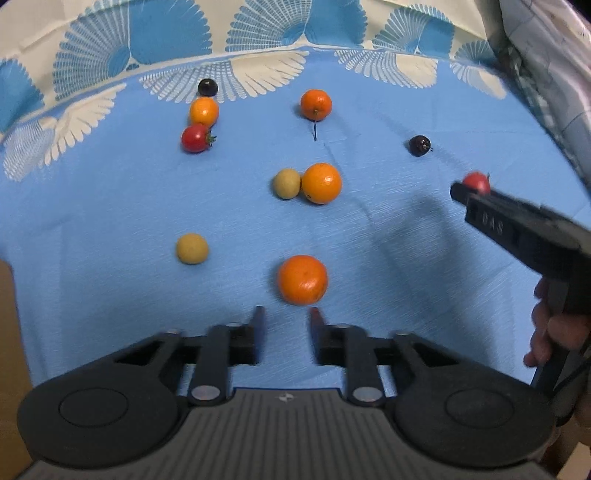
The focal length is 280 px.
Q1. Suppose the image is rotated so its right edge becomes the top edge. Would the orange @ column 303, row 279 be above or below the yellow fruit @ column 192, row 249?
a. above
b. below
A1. a. above

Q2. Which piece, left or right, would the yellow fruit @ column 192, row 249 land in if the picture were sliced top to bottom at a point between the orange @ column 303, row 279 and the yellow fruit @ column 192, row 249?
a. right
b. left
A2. b. left

